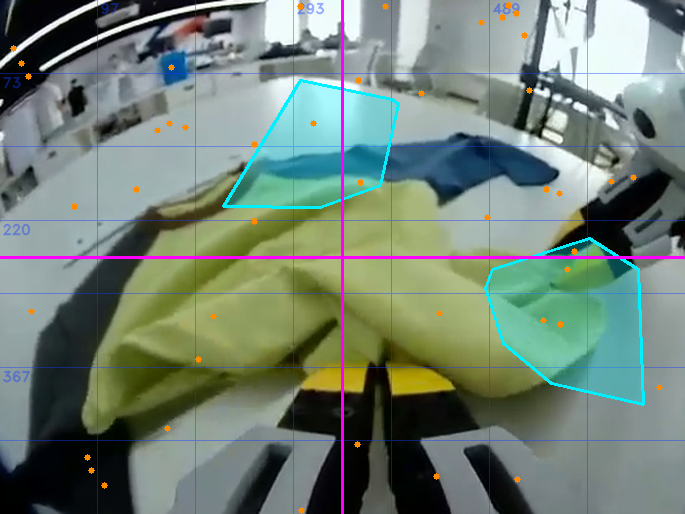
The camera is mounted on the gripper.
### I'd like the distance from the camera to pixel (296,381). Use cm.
13 centimetres.

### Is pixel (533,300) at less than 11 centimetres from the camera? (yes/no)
No.

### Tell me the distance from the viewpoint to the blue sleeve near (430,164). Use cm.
29 centimetres.

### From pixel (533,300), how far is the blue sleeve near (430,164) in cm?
19 centimetres.

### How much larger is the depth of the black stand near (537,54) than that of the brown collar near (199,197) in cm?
20 centimetres.

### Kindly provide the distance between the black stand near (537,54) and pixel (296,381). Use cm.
85 centimetres.

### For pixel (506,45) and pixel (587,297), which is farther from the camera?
Pixel (506,45).

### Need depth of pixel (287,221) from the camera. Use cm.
22 centimetres.

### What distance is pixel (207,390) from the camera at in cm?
12 centimetres.

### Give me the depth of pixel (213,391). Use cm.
12 centimetres.

